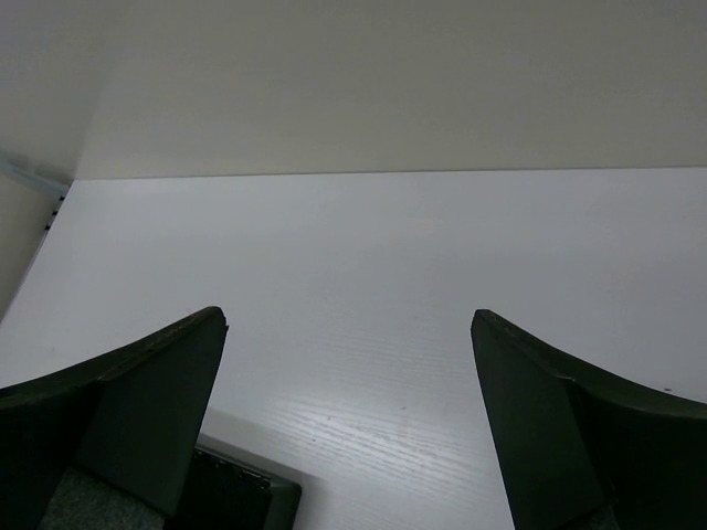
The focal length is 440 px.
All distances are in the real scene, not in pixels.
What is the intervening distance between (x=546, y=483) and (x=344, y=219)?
40.7cm

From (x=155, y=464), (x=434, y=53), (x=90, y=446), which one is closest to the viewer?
(x=90, y=446)

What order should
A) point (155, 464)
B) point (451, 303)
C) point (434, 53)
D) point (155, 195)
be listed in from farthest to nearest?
point (155, 195)
point (451, 303)
point (434, 53)
point (155, 464)

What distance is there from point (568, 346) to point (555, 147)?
0.169 meters

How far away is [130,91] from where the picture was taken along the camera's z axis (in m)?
0.441

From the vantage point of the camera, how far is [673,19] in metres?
0.244

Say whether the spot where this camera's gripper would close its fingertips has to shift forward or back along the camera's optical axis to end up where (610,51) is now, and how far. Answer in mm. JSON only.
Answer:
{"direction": "forward", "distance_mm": 122}

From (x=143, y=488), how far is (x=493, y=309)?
0.326 metres

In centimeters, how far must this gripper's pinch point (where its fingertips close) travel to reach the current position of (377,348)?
26.8

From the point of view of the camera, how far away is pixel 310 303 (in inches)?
18.01

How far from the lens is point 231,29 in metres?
0.327

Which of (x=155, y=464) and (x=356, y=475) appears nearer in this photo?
(x=155, y=464)

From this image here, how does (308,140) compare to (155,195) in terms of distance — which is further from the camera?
(155,195)

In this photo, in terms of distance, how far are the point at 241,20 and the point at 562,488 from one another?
34.8cm

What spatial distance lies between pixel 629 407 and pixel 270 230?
48.4 cm

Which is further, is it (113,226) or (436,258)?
(113,226)

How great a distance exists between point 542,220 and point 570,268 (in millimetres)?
52

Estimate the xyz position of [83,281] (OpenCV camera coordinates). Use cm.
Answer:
(-41.6, 2.9, 63.8)

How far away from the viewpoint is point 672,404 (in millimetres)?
68

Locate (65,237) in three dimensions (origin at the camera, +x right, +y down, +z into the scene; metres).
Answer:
(-0.488, -0.039, 0.703)

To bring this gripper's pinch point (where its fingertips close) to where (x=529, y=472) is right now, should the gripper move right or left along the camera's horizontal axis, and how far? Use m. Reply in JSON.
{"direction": "right", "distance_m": 0.044}

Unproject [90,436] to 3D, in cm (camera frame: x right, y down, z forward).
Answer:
(-5.0, 3.2, 7.8)

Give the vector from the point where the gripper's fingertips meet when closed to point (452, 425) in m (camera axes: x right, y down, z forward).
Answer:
(0.079, 0.116, 0.208)

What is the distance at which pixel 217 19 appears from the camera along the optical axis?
0.321 meters

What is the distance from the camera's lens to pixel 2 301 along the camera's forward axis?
0.743 meters

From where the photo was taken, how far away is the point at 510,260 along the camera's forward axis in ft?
1.276

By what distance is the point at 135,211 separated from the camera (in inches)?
25.51
